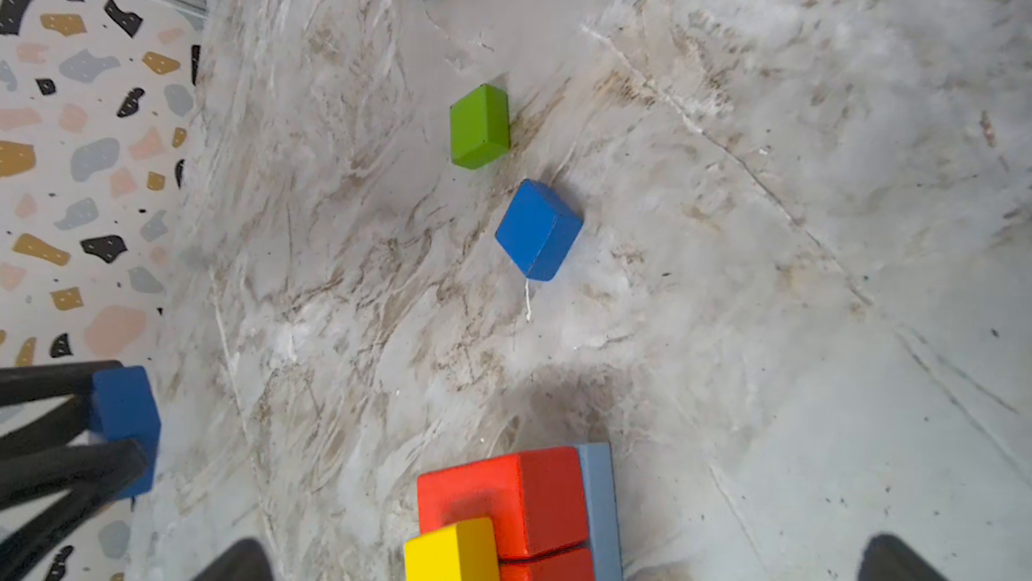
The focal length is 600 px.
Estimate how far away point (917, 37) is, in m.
0.173
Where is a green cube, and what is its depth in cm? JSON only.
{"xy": [482, 110], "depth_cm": 29.0}
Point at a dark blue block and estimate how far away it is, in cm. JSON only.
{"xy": [125, 407], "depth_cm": 20.2}
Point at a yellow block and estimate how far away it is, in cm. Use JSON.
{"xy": [451, 556], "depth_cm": 18.6}
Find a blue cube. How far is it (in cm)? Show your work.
Location: (540, 225)
Opposite edges: (517, 266), (557, 195)
Apparent size = √((557 − 517)² + (266 − 195)²) = 81 px
Physical size ≈ 3.3 cm
Depth = focal length × physical size ÷ apparent size = 600 × 3.3 ÷ 81 = 24.4 cm
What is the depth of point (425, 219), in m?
0.338
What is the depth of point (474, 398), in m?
0.285
